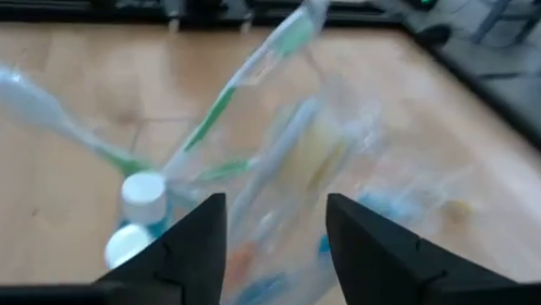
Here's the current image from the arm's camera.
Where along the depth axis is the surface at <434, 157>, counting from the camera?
About 416mm from the camera.

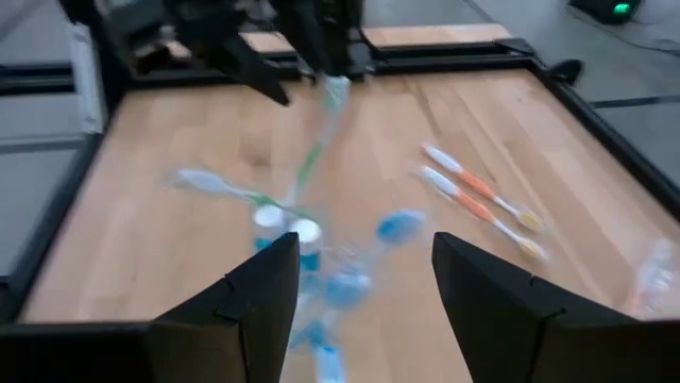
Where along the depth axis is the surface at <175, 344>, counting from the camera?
About 38mm from the camera.

